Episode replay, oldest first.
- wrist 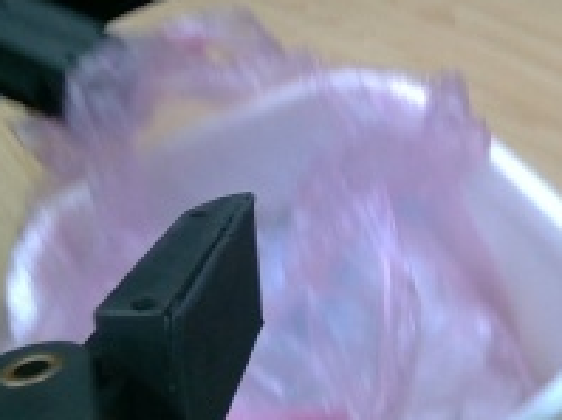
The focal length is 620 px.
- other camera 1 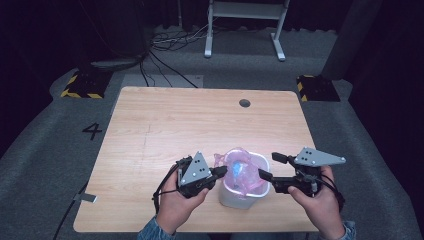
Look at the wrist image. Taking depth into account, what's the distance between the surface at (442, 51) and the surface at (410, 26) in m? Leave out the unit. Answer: 0.049
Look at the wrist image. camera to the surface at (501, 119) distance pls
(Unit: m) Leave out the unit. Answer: 0.404
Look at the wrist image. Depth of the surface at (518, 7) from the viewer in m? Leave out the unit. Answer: 0.497
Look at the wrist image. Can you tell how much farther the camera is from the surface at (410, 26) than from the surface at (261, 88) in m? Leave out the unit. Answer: 0.310
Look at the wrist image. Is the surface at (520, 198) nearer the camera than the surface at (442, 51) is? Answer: yes
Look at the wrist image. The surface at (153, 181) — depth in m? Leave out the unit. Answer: 0.192
